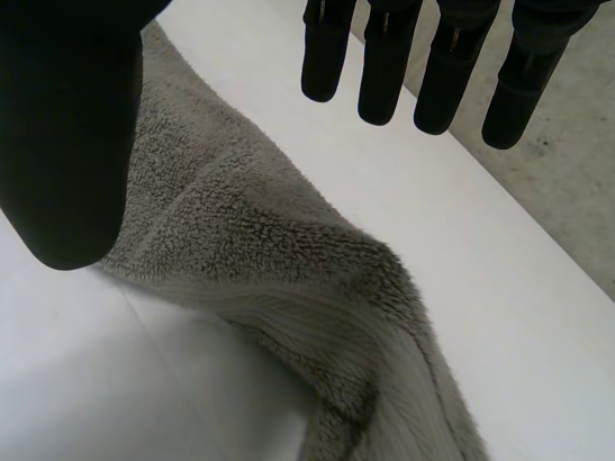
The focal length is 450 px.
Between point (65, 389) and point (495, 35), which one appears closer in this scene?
point (65, 389)

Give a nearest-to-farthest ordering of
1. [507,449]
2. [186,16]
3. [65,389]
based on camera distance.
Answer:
[65,389]
[507,449]
[186,16]

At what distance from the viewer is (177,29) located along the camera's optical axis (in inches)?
16.42

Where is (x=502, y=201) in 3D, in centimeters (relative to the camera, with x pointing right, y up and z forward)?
(25.0, 3.7, 56.2)

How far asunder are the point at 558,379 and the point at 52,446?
1.281 feet

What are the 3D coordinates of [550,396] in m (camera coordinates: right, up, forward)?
(0.208, -0.142, 0.371)

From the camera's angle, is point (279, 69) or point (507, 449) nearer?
point (507, 449)

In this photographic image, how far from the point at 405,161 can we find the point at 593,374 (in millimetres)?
279

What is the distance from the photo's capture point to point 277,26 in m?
0.531

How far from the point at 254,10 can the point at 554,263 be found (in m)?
0.467

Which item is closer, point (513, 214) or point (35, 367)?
point (35, 367)

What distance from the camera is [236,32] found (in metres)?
0.469

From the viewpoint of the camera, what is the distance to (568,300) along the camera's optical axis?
480mm

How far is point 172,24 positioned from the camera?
420 millimetres

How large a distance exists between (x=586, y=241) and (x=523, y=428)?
329mm

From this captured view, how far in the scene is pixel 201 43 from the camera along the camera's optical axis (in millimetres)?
422

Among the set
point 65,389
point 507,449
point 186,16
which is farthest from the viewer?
point 186,16

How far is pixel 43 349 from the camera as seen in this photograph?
0.218 m

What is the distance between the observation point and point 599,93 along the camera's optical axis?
1.707 ft

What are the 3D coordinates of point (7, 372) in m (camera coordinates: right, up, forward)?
(-0.141, -0.067, 0.208)

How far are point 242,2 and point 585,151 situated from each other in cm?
45.5

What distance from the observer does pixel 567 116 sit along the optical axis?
0.547m

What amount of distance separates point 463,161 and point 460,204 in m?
0.109
